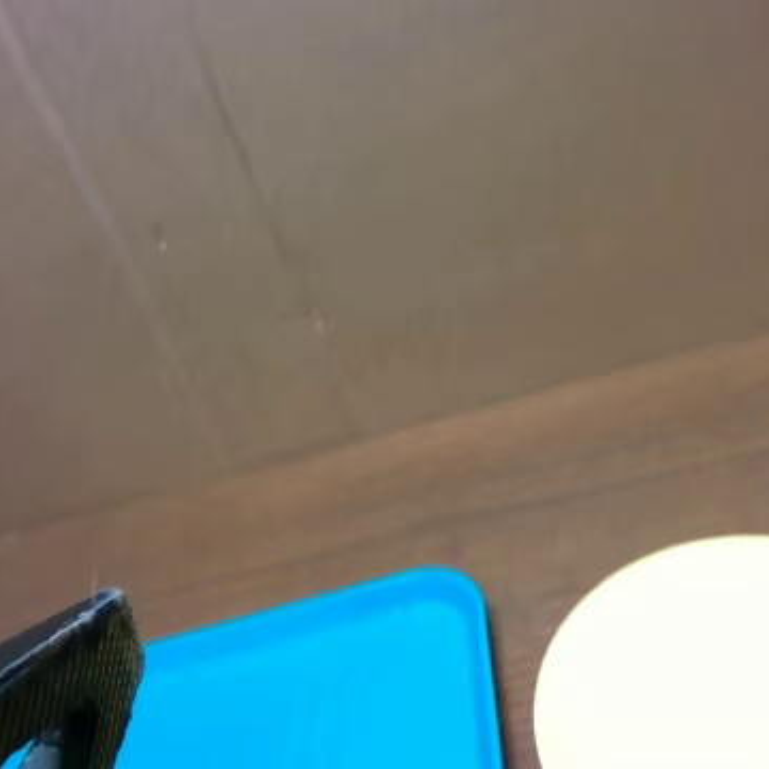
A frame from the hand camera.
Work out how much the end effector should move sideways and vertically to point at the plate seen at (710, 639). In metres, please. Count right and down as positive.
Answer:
0.118, 0.186
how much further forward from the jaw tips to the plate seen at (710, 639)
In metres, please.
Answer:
0.186
